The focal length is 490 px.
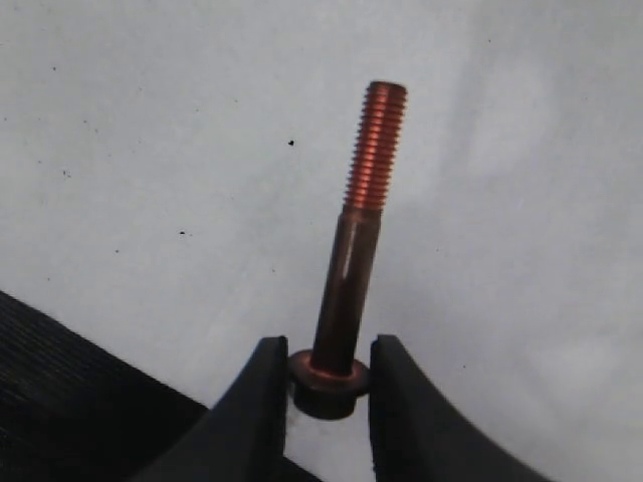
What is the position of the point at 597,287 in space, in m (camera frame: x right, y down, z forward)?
(0.109, 0.028, 0.199)

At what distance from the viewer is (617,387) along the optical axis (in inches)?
8.17

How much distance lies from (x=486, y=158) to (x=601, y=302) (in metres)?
0.077

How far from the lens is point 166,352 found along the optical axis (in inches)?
8.18

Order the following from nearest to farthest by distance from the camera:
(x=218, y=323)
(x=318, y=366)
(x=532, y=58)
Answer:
(x=318, y=366) → (x=532, y=58) → (x=218, y=323)

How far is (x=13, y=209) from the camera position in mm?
197

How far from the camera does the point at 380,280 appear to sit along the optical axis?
0.200 metres

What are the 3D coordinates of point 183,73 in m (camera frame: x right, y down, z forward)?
(-0.054, -0.054, 0.185)

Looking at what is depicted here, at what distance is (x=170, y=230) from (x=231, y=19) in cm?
8.4

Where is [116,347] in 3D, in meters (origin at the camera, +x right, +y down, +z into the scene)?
(-0.089, 0.055, 0.208)

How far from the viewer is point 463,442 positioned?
69 millimetres

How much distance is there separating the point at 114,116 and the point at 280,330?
126 millimetres

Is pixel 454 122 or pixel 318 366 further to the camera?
pixel 454 122

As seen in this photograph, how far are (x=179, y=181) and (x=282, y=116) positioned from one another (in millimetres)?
48

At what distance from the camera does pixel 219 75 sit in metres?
0.185

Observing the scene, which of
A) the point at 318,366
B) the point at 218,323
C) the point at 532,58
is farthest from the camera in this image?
the point at 218,323

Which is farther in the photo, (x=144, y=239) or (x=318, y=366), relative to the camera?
(x=144, y=239)

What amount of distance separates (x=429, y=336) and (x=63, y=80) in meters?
0.175

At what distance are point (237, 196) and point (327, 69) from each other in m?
0.060

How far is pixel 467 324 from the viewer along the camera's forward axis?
203 mm

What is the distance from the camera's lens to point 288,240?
0.647 feet

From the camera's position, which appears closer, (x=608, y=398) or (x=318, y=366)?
(x=318, y=366)

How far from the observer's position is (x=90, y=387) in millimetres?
209
